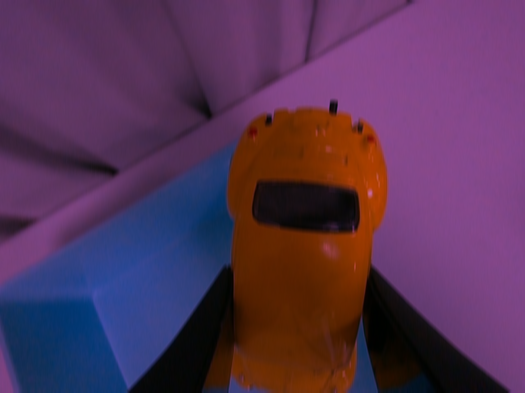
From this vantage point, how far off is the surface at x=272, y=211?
0.081 metres
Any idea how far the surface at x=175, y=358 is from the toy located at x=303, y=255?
0.036 metres
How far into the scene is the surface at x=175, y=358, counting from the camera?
0.064 metres
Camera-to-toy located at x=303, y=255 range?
0.078 metres
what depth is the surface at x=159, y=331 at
0.317 metres
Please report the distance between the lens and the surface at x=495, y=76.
0.349 metres
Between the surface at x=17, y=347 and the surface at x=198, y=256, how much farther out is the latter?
0.093 metres
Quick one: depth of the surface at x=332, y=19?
0.322 metres
